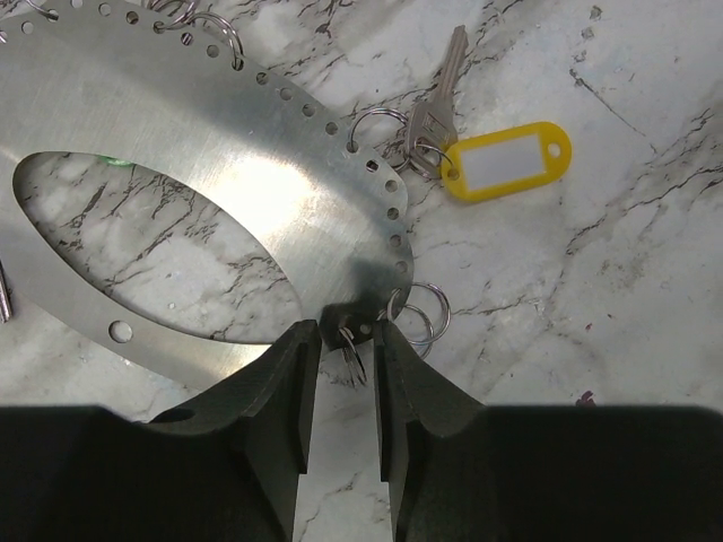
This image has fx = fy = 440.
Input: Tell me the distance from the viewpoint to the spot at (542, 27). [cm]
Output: 15.7 centimetres
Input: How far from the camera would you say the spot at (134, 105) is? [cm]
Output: 15.6 centimetres
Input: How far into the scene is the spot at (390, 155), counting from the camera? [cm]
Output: 16.3 centimetres
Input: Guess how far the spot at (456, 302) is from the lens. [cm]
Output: 16.6 centimetres
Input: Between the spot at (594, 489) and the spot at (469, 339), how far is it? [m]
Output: 0.139 metres
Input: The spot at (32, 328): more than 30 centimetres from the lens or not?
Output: No
